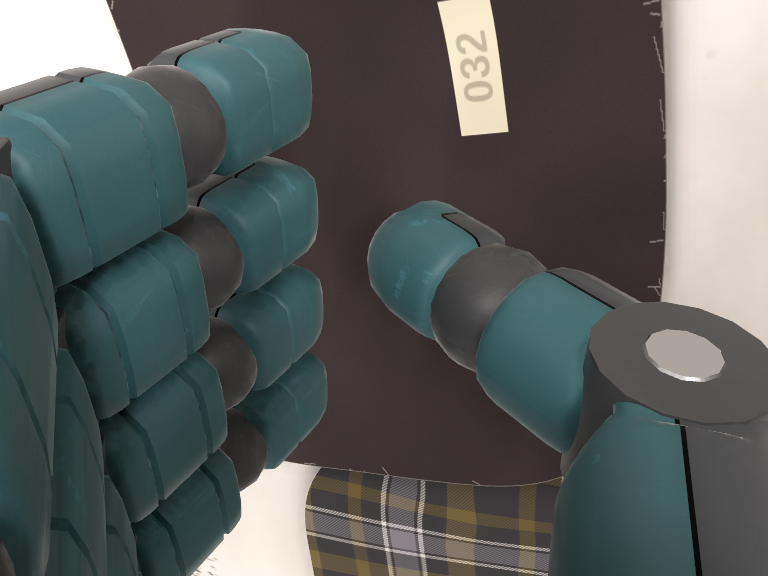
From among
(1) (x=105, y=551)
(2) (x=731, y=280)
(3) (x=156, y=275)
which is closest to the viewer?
(1) (x=105, y=551)

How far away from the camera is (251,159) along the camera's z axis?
5.32 inches

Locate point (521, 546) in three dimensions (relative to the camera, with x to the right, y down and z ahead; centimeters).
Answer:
(5.3, 10.1, 27.1)

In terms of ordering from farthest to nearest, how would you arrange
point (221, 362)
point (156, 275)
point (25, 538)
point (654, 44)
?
point (654, 44) > point (221, 362) > point (156, 275) > point (25, 538)

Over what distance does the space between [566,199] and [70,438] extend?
0.156 metres

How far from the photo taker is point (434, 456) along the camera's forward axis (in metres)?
0.262

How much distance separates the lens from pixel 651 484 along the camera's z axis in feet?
0.312

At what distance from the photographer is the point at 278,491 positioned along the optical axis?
0.316 meters

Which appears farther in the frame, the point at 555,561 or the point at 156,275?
the point at 156,275

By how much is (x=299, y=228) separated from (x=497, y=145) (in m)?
0.076

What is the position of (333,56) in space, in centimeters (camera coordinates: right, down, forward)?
(-1.5, -6.7, 20.2)

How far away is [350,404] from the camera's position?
268mm

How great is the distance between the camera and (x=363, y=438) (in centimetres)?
27.2

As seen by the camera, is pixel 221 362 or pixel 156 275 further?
pixel 221 362

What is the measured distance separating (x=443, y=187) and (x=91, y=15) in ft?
0.407

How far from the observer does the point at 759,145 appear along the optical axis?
7.44 inches

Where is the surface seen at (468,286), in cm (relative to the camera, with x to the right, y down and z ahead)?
(1.7, 0.0, 14.3)

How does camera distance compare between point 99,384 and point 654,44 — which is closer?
point 99,384

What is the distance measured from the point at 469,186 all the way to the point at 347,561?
183mm

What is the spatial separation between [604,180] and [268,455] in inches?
4.74

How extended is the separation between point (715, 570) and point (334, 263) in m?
0.171

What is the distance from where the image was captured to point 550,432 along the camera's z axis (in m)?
0.129

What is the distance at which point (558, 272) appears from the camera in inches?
5.51
